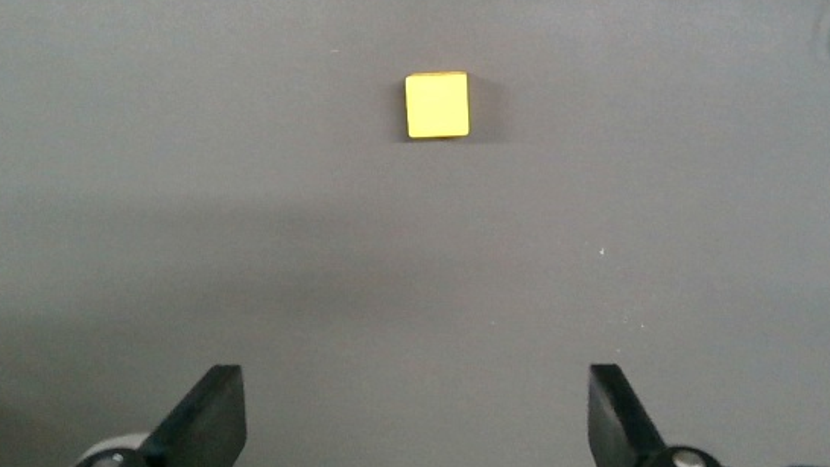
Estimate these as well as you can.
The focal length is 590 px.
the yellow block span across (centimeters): 5.0
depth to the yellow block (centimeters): 48.4
